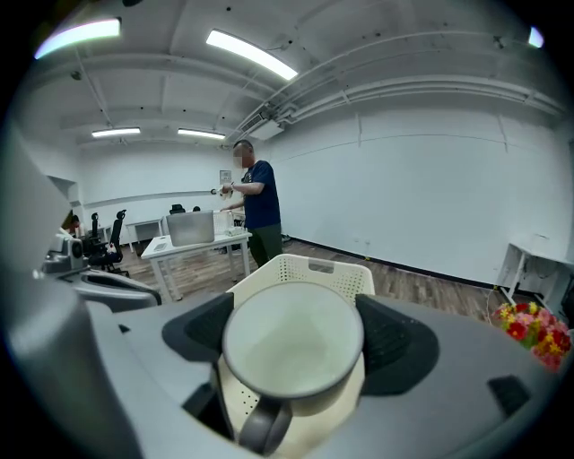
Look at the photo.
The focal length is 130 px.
Tell me the distance from the camera to the point at <307, 157>. Round it. Tell me briefly. -> Close to 2.8m.
how far away is the point at <290, 271> from the camera in this shot
Round it. Answer in a sentence. -> I'd say 0.4m.
Range to the point at <358, 273>? Round it. Tell me briefly. -> About 0.3m.
